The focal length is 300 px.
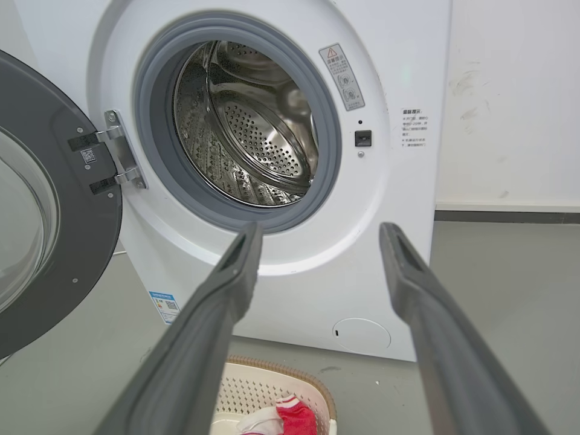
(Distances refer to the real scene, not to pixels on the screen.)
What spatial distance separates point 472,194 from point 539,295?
0.373 metres

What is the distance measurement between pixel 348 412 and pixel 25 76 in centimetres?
74.8

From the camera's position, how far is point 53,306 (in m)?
0.506

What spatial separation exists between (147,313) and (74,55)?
2.240 feet

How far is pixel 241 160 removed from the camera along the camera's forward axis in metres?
0.758

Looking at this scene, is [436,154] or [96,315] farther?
[96,315]

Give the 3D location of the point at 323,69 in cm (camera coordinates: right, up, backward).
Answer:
(4.2, 18.9, -37.4)

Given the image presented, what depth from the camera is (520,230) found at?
3.004 feet

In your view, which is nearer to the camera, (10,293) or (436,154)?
(436,154)

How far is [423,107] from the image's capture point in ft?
1.115

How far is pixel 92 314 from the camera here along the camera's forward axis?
0.931 meters

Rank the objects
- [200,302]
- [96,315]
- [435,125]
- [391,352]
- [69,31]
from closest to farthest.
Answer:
[200,302], [435,125], [69,31], [391,352], [96,315]

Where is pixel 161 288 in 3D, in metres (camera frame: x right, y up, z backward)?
(-0.293, -0.162, -0.706)

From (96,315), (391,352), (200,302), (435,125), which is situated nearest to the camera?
(200,302)

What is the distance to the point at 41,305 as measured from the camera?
1.620ft

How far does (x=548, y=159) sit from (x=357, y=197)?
0.787 m

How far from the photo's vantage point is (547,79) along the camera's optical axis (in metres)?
0.729

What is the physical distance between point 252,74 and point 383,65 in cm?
50.5

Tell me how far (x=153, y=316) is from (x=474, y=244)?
990 mm

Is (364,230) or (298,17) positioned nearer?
(298,17)

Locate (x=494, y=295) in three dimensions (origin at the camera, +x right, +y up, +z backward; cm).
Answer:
(52.5, -20.0, -72.2)

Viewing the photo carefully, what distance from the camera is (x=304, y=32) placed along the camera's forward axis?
0.359 metres

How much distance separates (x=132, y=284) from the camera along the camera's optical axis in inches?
40.38
